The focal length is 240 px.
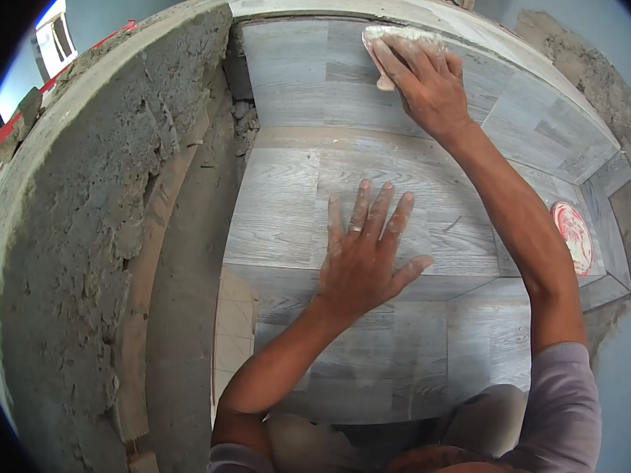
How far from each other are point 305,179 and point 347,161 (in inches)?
2.94

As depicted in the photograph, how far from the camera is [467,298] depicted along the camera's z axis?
46.4 centimetres

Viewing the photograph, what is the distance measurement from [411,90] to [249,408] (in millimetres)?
435

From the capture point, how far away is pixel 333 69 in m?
0.294

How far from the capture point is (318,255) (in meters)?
0.305

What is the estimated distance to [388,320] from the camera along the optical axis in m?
0.454

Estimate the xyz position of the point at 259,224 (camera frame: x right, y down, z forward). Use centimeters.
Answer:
(-7.6, -1.7, 32.6)

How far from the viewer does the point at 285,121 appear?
398 mm

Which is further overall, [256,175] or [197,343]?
[256,175]

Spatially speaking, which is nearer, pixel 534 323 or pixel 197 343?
pixel 534 323

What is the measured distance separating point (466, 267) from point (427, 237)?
74 mm

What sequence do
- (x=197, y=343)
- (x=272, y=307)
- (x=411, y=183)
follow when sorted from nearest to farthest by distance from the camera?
(x=197, y=343), (x=411, y=183), (x=272, y=307)

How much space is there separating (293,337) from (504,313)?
0.524 metres

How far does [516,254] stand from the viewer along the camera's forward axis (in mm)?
215

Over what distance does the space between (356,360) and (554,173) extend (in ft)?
2.198

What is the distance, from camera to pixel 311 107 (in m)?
0.362

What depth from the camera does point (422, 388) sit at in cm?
38.8

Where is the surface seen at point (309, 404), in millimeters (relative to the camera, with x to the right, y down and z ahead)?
(-18, 310, 372)

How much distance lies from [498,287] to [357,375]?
1.337ft

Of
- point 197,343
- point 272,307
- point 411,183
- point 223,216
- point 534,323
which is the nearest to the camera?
point 534,323

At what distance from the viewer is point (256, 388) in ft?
0.871

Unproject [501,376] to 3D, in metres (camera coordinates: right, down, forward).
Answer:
(0.439, 0.338, 0.378)

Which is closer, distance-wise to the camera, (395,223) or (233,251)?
(395,223)
